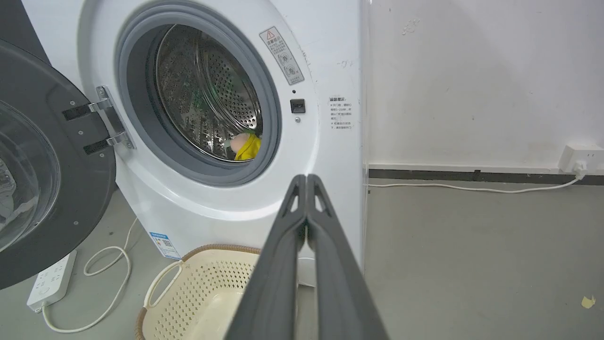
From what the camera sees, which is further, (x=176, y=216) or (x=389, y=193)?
(x=389, y=193)

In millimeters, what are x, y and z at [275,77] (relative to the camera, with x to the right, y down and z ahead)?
(-37, -134, 345)

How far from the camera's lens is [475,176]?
83.5 centimetres

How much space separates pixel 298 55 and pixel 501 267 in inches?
28.01

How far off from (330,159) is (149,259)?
2.469ft

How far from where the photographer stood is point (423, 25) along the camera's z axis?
2.174 ft

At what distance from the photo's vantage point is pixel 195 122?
59.3cm

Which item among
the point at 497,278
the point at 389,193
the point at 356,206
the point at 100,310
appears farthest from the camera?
the point at 389,193

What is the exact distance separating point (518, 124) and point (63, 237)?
4.137 feet

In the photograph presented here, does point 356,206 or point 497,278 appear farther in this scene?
point 497,278

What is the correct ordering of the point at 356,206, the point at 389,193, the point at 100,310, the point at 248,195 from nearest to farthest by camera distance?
the point at 356,206 < the point at 248,195 < the point at 100,310 < the point at 389,193

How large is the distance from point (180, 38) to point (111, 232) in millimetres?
869

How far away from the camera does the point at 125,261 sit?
0.77 m

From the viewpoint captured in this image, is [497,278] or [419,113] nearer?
[497,278]

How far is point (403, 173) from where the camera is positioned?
36.26 inches

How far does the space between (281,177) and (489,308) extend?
55.5 cm

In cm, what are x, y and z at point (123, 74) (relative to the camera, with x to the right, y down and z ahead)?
(-33.0, -17.3, 42.1)

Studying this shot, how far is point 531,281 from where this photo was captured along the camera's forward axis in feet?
1.73

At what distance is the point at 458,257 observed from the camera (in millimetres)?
615

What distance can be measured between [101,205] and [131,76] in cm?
28.6

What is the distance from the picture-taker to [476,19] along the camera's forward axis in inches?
24.40

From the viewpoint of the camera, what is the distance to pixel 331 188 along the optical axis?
0.39 m

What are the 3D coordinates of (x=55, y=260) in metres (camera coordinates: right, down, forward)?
(-0.507, 0.194, 0.451)
